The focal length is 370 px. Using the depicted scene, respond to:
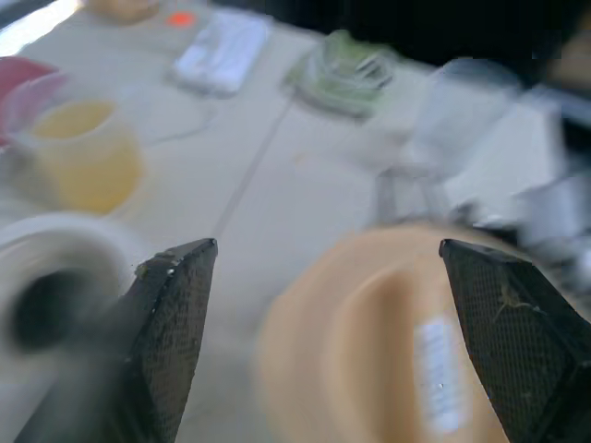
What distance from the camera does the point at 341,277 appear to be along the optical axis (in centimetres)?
17.3

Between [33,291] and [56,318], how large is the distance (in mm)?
22

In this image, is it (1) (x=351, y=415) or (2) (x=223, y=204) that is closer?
(1) (x=351, y=415)

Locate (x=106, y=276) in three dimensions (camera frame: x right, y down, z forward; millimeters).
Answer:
(-106, 30, 206)

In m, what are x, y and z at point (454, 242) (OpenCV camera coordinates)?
(0.043, 0.005, 0.097)

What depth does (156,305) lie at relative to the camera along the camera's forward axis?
6.1cm

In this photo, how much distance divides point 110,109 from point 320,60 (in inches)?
12.18

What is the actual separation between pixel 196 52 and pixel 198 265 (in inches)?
19.94

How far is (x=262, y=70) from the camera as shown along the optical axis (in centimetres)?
53.8

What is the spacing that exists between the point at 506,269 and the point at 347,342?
9.5 centimetres

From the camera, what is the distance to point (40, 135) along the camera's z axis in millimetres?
314

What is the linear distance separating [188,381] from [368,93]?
0.49 metres

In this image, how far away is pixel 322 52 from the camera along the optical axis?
21.21 inches

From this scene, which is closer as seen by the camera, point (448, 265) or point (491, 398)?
point (491, 398)

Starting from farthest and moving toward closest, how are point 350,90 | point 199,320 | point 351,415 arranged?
1. point 350,90
2. point 351,415
3. point 199,320

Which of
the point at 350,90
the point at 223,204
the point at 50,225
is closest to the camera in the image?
the point at 50,225

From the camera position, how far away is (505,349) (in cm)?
7.0

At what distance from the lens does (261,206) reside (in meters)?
0.40

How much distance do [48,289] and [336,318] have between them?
0.16 m

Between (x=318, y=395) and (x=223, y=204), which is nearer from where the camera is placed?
(x=318, y=395)

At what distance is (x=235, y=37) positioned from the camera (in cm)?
54.5

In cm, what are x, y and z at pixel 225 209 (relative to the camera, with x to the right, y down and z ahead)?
(-7.4, -1.6, 39.4)

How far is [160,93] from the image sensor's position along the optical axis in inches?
19.15
